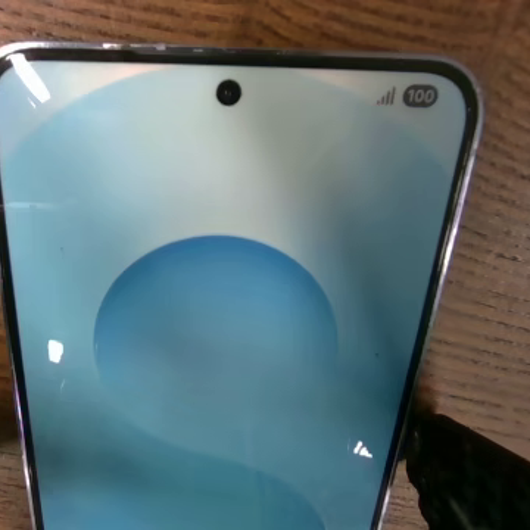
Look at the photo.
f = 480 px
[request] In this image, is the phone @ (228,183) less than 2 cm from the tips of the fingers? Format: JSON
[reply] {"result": false}
